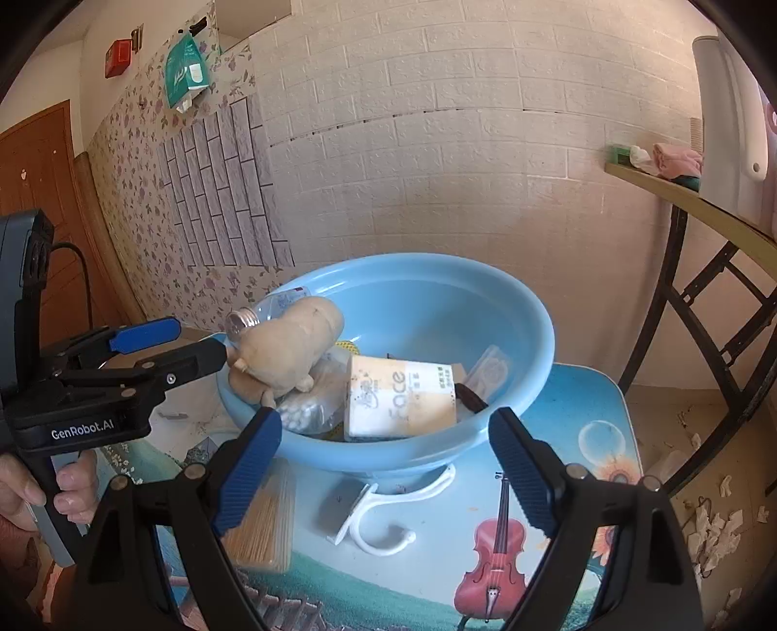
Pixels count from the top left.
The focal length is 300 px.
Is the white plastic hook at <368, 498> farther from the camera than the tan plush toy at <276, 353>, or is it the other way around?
the white plastic hook
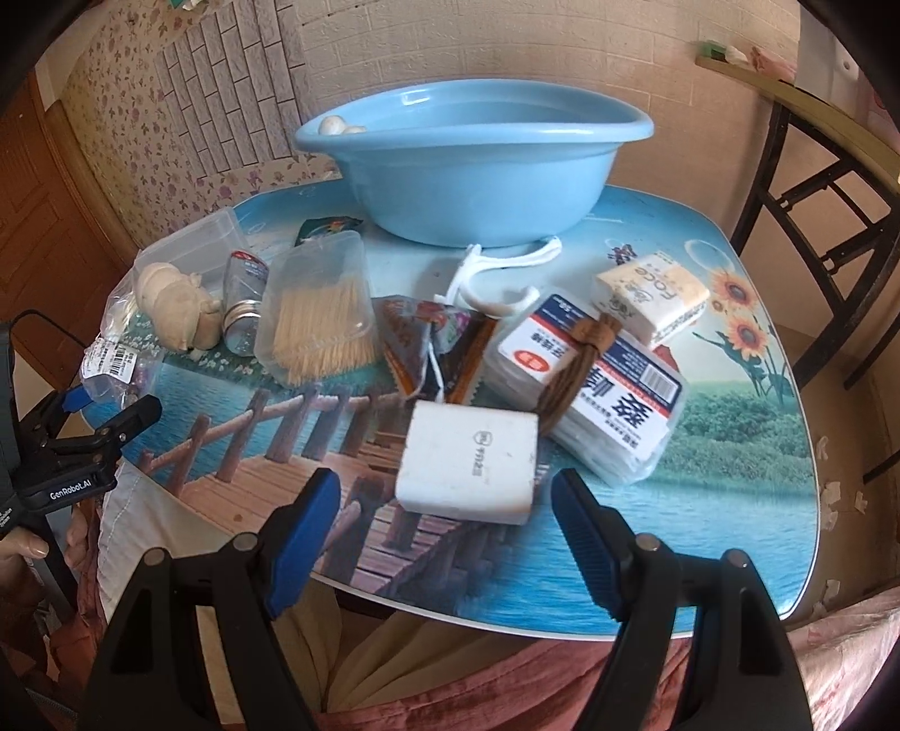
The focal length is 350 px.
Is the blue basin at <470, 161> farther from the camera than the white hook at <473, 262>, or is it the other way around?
the white hook
